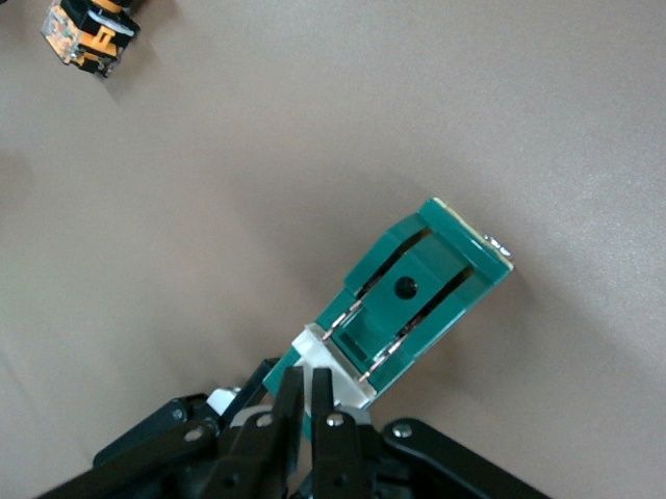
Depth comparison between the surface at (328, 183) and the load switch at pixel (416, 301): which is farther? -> The surface at (328, 183).
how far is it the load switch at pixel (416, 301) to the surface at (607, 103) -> 11 cm.
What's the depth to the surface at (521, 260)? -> 17 cm.
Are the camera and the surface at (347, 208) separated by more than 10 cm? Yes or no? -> Yes.
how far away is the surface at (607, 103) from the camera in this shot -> 16 cm.
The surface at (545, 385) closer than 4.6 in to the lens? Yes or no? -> No.
